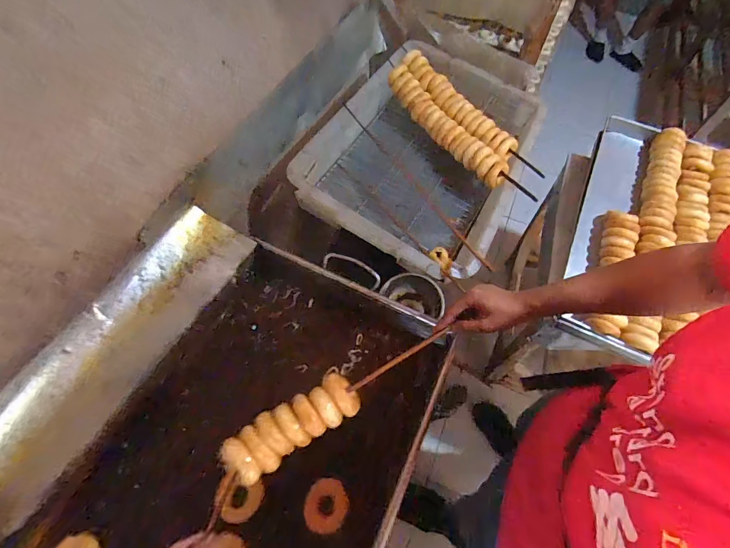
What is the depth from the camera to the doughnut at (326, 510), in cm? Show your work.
Edges: (326, 477), (326, 535)
Real span across the line of sight ≈ 9.6 cm
Apparent span = 535 − 477 = 58 px
Focal length ≈ 380 px
Distance from the camera = focal length × real span ÷ apparent span = 380 × 9.6 ÷ 58 = 62.9 cm
